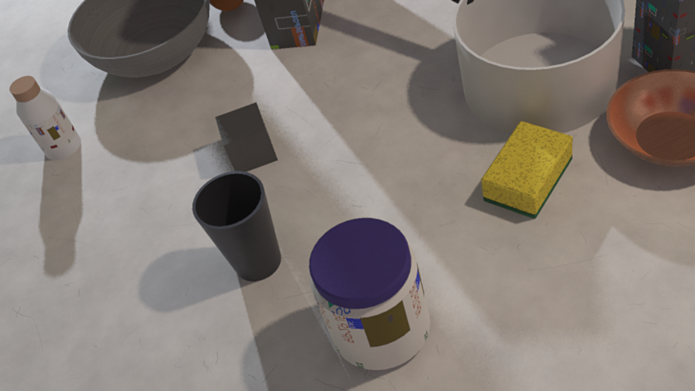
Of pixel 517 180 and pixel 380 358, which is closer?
pixel 380 358

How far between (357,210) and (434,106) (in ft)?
0.530

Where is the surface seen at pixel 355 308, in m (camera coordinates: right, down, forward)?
(0.006, 0.088, 0.640)

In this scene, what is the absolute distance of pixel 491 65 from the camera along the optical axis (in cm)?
79.9

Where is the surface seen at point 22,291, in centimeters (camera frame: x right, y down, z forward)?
(-34.0, 10.0, 85.6)

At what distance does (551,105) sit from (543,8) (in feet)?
0.535

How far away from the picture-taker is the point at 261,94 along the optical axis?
98.3 centimetres

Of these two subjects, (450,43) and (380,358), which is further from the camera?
(450,43)

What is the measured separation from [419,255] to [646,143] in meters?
0.254

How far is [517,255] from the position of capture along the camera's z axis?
2.501ft

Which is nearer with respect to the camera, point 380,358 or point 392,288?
point 392,288

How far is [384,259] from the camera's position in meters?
0.651

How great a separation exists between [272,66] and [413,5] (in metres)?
0.195

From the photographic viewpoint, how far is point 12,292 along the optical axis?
0.857 metres

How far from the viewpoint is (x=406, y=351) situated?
697 mm

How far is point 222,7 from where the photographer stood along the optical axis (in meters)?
1.082

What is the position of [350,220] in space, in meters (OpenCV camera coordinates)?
(0.002, 0.021, 0.683)

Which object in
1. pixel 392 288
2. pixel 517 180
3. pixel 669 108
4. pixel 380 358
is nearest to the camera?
pixel 392 288

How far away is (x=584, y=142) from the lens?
2.738 ft

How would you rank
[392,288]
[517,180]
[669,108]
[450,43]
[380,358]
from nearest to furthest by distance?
1. [392,288]
2. [380,358]
3. [517,180]
4. [669,108]
5. [450,43]

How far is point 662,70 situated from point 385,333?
0.408 meters

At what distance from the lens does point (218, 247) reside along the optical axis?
763mm

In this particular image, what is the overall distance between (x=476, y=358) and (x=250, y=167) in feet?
1.114
